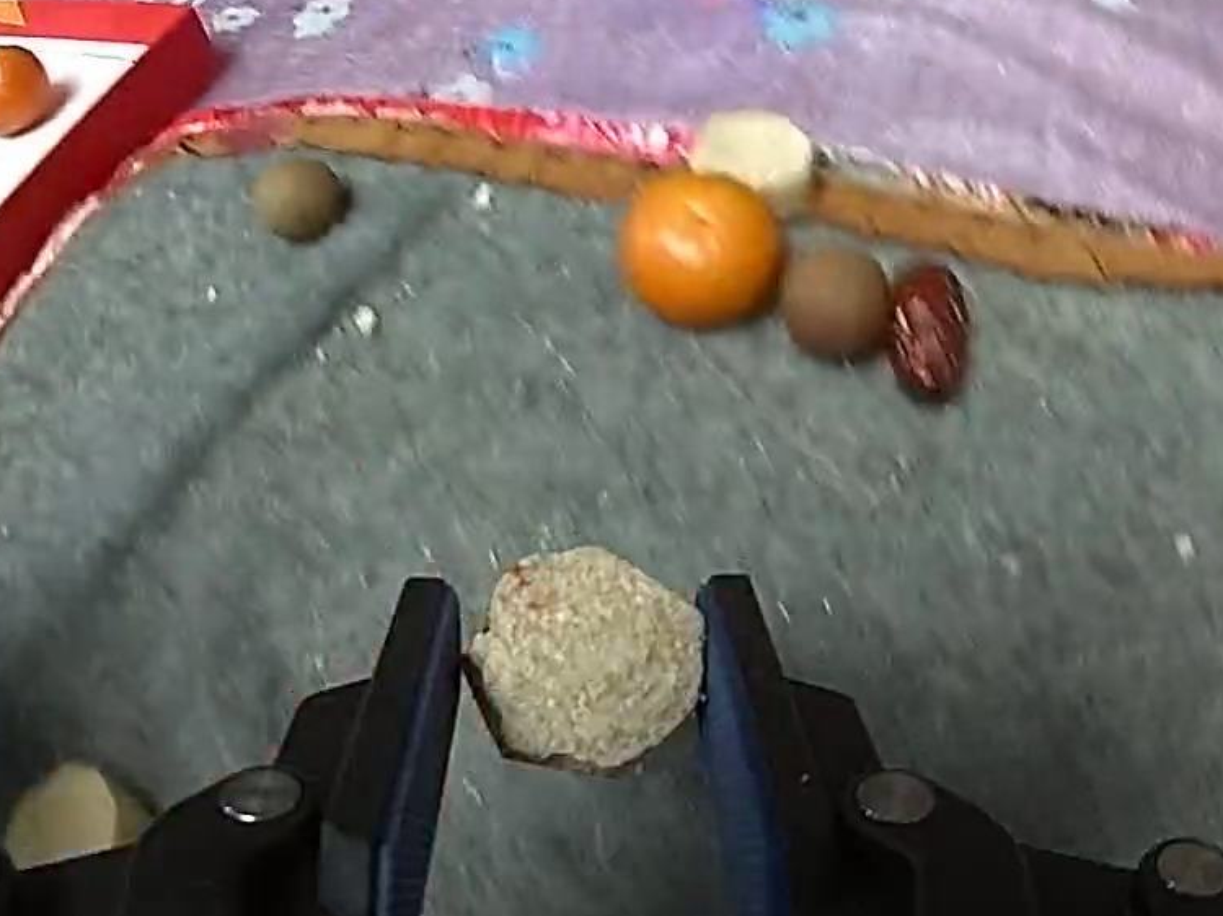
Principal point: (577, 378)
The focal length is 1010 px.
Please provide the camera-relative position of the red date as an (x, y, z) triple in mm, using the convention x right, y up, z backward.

(73, 6, -193)

